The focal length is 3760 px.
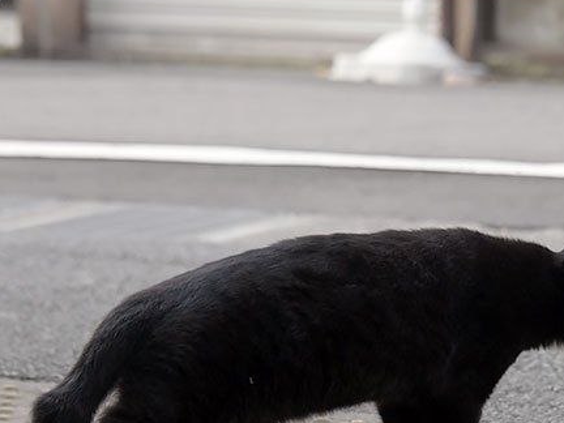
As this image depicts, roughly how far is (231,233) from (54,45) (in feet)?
61.4

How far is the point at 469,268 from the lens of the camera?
6.92 metres

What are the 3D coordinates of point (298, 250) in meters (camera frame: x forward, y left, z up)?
(6.60, -0.03, -0.07)

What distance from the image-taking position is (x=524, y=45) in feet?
94.4

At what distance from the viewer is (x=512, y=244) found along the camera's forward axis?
283 inches

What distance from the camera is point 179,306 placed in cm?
628

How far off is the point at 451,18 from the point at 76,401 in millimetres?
22794

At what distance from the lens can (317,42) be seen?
1209 inches

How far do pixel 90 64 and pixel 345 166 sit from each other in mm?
13708

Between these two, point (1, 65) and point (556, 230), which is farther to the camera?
point (1, 65)

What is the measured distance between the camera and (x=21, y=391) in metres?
9.02

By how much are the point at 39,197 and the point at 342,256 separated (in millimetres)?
8625

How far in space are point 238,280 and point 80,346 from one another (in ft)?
11.4

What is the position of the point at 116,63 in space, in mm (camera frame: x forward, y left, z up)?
(30878, 1351, 1213)

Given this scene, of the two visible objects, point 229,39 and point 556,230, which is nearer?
point 556,230

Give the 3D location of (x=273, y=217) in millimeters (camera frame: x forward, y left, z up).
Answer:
(13978, 31, -22)

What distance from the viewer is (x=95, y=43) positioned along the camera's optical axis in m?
32.6

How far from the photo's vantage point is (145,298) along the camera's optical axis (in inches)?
252

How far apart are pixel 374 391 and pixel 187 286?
16.9 inches

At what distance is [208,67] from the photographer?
30.1 m
